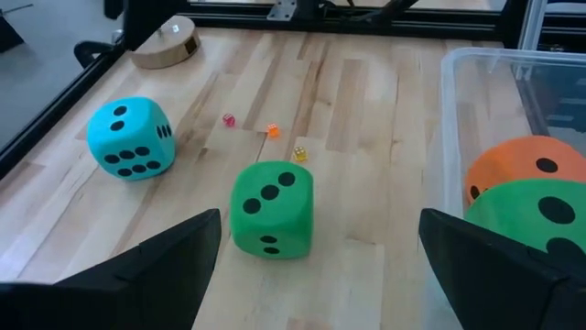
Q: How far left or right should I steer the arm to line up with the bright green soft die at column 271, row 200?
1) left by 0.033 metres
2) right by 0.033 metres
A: 1) left by 0.033 metres
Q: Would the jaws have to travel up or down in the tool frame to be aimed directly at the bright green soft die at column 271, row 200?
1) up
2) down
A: 2) down
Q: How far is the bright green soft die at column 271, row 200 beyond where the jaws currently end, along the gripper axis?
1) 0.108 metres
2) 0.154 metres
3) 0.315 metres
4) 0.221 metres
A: 2) 0.154 metres
